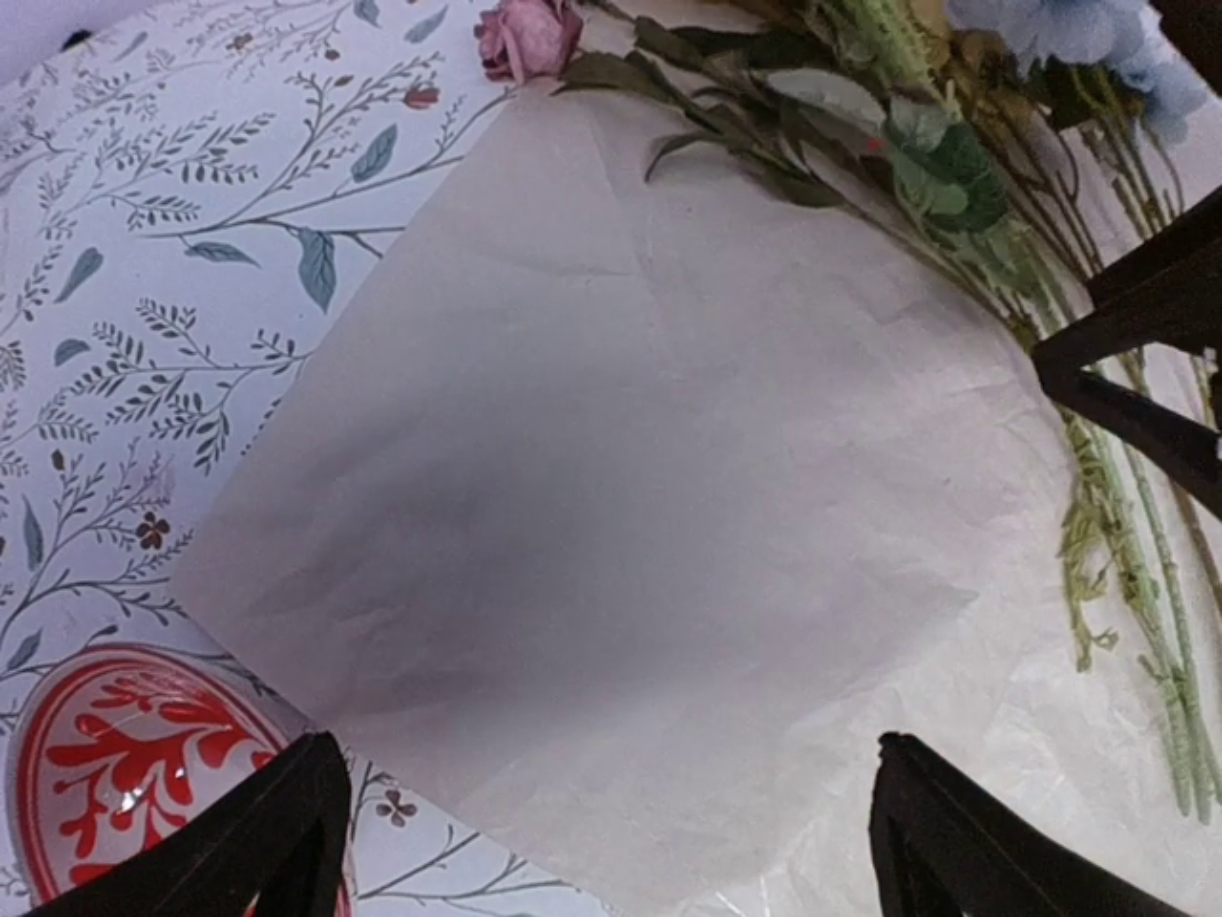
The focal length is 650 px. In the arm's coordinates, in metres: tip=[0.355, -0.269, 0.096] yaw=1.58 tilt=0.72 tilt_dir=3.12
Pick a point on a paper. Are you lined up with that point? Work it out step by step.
Paper: pixel (652, 497)
Spot straight below the gripper: (599, 711)
Error right in the image: about 0.016 m
Error up in the image: about 0.064 m
Image right, in the arm's axes = (cos(yaw), sin(yaw)) = (cos(1.58), sin(1.58)) = (-0.009, 1.000)
Image up, in the arm's axes = (-sin(yaw), cos(yaw)) = (-1.000, -0.009)
Move = error right * image right + error up * image up = 0.016 * (-0.009, 1.000) + 0.064 * (-1.000, -0.009) = (-0.064, 0.015) m
Goal = tip + move = (0.355, -0.269) + (-0.064, 0.015) = (0.291, -0.254) m
Length of the move = sqrt((-0.064)^2 + 0.015^2) = 0.066 m
Lined up (within 0.02 m)? 0.066 >= 0.02, so no
